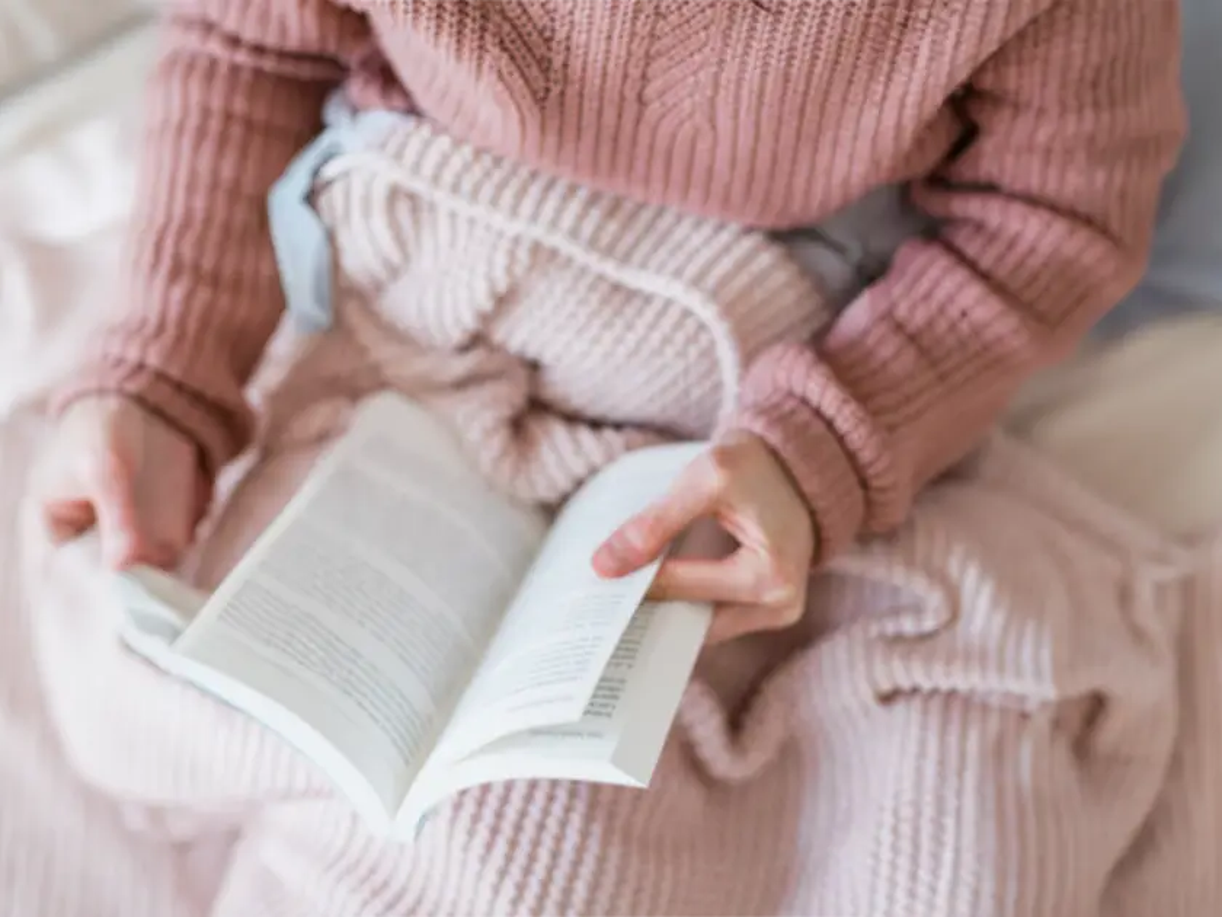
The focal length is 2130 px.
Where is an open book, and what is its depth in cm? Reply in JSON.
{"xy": [437, 626], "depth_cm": 88.1}
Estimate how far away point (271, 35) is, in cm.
94.1
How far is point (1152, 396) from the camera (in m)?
1.04
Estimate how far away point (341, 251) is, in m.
0.97
